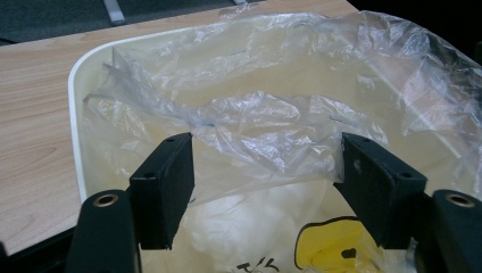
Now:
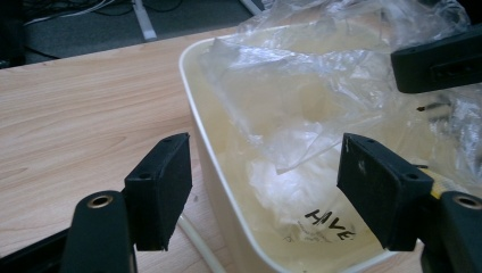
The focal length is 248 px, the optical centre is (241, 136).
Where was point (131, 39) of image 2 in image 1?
[96, 21]
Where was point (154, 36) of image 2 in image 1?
[121, 19]
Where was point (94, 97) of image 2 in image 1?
[19, 99]
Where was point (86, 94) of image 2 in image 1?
[9, 96]
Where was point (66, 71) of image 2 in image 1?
out of view
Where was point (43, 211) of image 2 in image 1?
out of view
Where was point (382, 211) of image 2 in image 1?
on the gripper
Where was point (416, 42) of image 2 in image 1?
moved
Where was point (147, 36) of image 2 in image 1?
[114, 19]
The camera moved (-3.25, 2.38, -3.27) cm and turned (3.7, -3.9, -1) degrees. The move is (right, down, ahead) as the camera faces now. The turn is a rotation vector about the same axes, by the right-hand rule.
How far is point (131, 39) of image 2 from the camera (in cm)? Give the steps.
Same point in image 1: (96, 21)
Lens distortion: small
Without the rotation = (96, 21) rotated by (-3.7, 3.9, 1) degrees = (123, 41)
Disparity in x = 123 - 131 = -8 px, too small to triangulate
Depth by eye: about 142.0 cm
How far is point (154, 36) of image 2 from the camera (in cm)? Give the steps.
Same point in image 1: (121, 19)
Lens distortion: small
Without the rotation = (121, 19) rotated by (-3.7, 3.9, 1) degrees = (146, 39)
Disparity in x = 146 - 154 = -8 px, too small to triangulate
Depth by eye: about 140.1 cm
